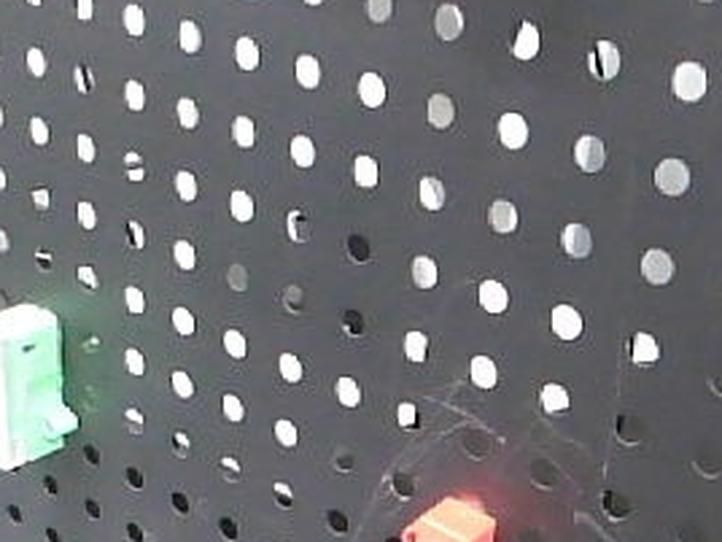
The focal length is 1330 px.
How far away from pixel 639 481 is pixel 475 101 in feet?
0.245

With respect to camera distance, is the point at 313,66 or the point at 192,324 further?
the point at 192,324

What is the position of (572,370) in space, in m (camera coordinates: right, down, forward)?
(0.038, 0.018, 0.239)

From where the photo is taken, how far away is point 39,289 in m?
0.335

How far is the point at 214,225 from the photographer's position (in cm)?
28.9

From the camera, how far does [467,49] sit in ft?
0.783

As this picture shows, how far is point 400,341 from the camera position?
0.862ft

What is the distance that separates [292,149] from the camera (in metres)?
0.270

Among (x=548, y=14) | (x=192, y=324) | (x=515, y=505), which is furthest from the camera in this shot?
(x=192, y=324)

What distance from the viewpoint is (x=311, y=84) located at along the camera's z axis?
26.3 centimetres

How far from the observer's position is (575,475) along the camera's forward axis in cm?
24.3

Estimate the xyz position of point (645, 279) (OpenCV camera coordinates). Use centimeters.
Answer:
(4.9, 0.1, 22.5)

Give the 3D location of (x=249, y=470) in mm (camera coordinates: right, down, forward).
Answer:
(-25, 45, 299)

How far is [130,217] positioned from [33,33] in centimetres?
4.7

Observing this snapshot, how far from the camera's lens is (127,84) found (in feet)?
0.971

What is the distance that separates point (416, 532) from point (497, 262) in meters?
0.056

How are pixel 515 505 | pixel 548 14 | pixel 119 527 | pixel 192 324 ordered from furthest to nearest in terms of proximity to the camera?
pixel 119 527
pixel 192 324
pixel 515 505
pixel 548 14

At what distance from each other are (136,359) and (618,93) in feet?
0.478

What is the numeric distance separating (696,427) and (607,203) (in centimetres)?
4.2

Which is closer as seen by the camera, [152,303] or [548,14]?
[548,14]

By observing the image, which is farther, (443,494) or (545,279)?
(443,494)

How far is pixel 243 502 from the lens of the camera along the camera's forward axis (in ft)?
0.994

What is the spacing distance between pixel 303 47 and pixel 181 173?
0.047 metres
